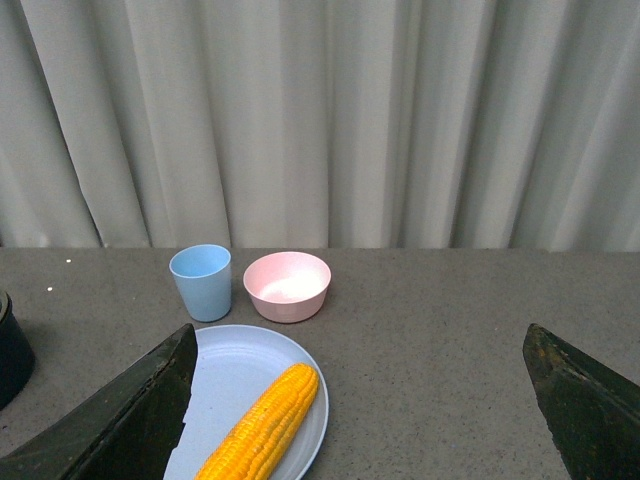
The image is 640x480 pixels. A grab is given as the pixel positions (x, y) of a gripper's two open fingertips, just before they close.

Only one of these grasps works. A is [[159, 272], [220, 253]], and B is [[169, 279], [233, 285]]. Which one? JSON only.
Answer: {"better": "B", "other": "slips"}

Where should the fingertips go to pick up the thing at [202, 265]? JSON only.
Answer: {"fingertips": [[169, 284], [237, 271]]}

